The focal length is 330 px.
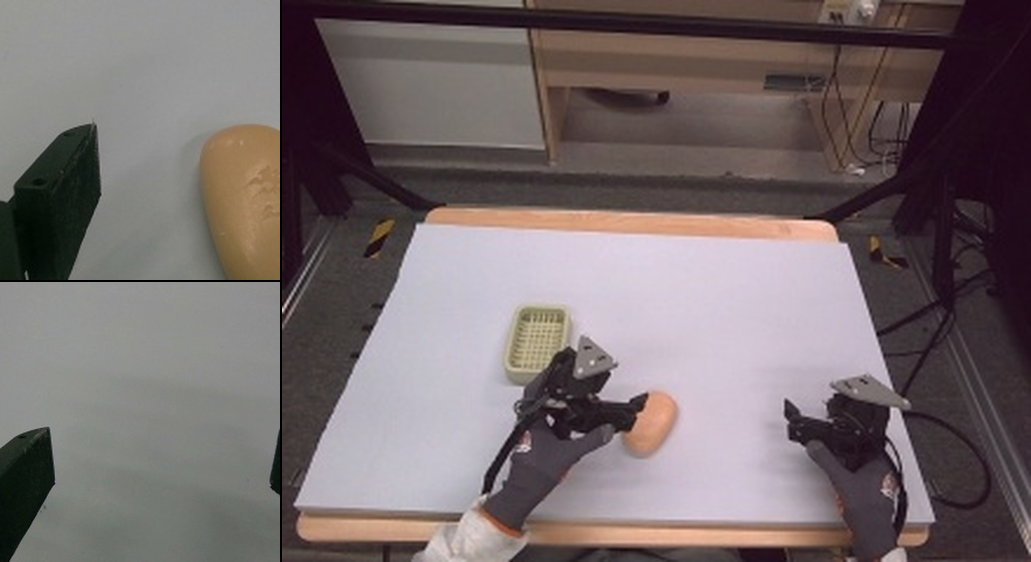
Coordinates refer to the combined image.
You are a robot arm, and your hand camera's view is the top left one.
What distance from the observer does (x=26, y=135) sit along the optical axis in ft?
0.627

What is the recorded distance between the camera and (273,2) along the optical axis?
25.2cm

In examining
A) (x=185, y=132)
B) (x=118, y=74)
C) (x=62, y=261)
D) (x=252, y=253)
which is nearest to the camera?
(x=62, y=261)

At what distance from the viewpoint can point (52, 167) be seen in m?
0.078

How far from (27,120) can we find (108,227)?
8.0 centimetres

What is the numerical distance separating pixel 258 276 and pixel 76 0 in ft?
0.731

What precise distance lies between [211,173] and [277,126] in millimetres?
62

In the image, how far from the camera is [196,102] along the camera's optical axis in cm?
20.1

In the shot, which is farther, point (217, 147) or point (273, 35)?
point (273, 35)

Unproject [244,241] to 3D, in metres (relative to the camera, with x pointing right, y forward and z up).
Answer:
(0.045, 0.139, -0.043)

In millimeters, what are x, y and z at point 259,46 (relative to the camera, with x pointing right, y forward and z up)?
(86, 226, 67)

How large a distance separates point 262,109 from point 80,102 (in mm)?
112

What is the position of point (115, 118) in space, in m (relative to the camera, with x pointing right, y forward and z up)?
(-0.014, 0.196, 0.013)

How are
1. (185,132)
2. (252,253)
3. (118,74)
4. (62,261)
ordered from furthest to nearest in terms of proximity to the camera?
(118,74) → (185,132) → (252,253) → (62,261)

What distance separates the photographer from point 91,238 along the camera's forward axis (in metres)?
0.161

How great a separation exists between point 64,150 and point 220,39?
179mm

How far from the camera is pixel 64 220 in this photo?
2.98 inches

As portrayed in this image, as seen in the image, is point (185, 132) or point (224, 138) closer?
point (224, 138)

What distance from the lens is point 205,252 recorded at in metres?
0.156

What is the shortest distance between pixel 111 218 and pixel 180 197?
37mm

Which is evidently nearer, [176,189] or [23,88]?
[176,189]

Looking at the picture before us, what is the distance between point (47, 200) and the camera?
0.228 ft

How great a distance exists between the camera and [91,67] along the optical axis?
217 millimetres
